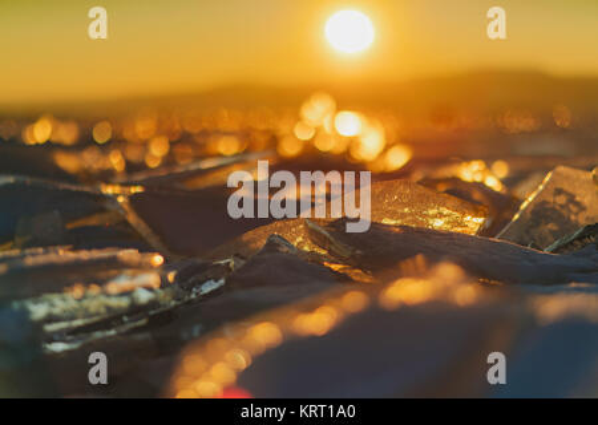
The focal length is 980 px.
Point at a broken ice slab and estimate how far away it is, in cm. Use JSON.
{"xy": [382, 210], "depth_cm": 114.9}
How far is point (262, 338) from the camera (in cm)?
81.0
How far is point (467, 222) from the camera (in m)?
1.170
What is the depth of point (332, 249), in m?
1.018
